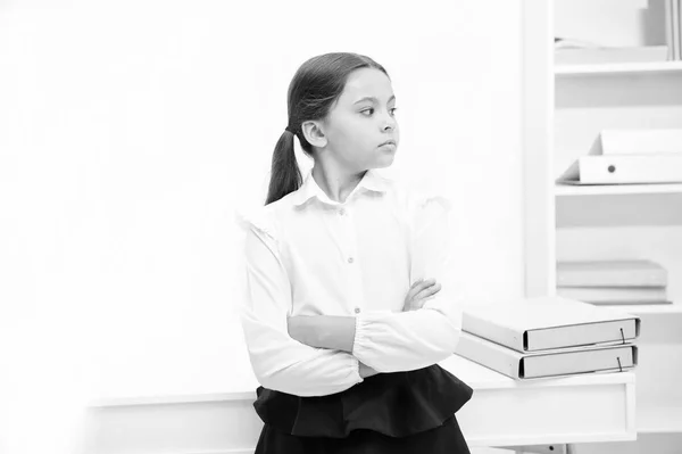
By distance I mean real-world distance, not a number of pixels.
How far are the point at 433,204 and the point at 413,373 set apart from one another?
311 mm

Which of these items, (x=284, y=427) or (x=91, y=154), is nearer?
(x=284, y=427)

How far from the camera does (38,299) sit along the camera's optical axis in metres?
2.17

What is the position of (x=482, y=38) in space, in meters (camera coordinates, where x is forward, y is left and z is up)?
(2.21, -0.40, 0.54)

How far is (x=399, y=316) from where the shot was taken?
51.3 inches

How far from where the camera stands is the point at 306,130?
1392 millimetres

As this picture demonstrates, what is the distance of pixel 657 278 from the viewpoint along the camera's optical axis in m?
2.15

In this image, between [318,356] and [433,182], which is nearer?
[318,356]

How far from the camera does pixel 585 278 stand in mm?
2186

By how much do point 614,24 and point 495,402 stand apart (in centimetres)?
136

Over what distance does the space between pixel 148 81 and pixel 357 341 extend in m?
1.18

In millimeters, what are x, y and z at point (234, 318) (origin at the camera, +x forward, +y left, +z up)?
(2232, 304, -260)

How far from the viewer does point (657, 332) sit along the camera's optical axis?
244 centimetres

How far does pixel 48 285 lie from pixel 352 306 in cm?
116

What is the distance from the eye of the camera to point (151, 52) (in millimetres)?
2152

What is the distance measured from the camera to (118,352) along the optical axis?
2.18m

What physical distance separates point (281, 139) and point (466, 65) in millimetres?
942

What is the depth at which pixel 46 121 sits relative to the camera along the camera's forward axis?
215cm

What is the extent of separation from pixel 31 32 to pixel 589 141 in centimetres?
165

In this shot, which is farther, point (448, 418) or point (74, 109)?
point (74, 109)

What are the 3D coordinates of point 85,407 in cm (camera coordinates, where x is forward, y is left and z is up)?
(152, 50, -35)
